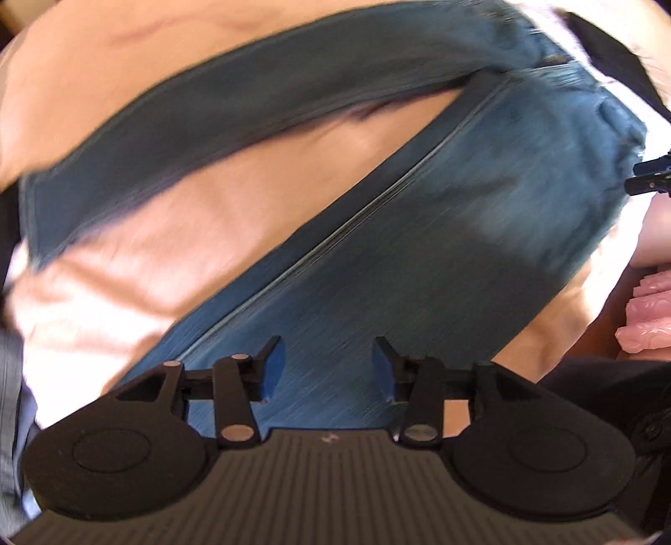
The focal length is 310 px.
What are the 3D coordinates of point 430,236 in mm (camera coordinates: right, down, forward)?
(96, -40, 300)

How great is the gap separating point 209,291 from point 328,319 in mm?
120

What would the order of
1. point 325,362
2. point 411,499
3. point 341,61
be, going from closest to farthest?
1. point 411,499
2. point 325,362
3. point 341,61

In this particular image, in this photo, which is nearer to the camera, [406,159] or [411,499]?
[411,499]

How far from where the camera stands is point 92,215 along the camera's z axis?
311mm

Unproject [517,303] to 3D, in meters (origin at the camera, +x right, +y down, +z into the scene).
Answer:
(0.195, 0.029, 0.292)

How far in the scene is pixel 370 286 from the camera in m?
0.287

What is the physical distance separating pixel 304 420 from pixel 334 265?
14.4cm

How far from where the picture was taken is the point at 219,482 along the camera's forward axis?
5.0cm

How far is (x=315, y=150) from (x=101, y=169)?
299mm

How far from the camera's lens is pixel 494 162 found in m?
0.331

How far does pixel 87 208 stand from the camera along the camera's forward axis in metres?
0.312

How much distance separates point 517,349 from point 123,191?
494mm

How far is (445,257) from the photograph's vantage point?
295 mm

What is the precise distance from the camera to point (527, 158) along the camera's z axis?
337mm

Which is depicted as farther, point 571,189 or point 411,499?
point 571,189

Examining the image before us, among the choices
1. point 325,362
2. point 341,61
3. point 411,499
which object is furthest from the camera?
point 341,61

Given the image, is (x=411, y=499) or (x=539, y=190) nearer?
(x=411, y=499)

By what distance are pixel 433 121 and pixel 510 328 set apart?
0.852ft

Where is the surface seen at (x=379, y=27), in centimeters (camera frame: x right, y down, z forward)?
(7.7, -41.5, 39.7)

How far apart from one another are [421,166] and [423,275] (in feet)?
0.413

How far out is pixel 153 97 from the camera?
0.355 meters

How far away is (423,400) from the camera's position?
0.263 feet
